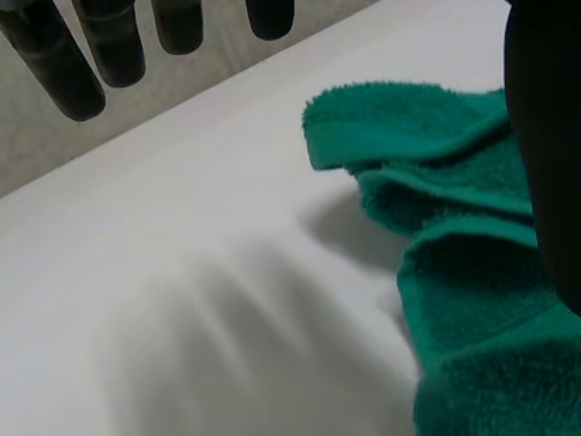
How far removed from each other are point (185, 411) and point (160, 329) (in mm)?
63

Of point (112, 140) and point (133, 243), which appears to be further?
point (112, 140)

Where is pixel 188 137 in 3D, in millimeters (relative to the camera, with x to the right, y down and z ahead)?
(-99, -77, 537)

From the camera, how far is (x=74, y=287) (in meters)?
0.354

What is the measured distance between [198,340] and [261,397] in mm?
55

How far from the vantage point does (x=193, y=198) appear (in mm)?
408

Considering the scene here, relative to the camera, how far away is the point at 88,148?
2.135 ft

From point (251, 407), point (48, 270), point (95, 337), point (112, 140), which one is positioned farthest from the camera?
point (112, 140)

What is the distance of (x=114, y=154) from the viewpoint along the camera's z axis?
590 millimetres

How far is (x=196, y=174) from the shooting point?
44.5cm

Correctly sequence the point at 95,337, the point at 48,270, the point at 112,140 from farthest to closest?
the point at 112,140, the point at 48,270, the point at 95,337

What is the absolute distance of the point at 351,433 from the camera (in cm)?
19.5

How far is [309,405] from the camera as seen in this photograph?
0.210m

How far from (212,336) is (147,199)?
0.205 meters

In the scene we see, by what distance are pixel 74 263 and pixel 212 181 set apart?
116mm

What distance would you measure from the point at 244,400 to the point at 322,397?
0.109 feet

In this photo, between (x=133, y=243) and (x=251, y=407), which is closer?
(x=251, y=407)

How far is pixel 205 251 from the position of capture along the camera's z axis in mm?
334

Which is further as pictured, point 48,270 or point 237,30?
point 237,30

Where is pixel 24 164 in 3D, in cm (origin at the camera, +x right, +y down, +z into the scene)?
(-30.2, -6.0, 62.7)

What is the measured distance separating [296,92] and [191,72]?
19.5 cm

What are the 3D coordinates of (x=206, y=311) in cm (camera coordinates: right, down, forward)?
(-4.3, 4.8, 28.2)

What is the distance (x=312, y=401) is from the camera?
211 millimetres
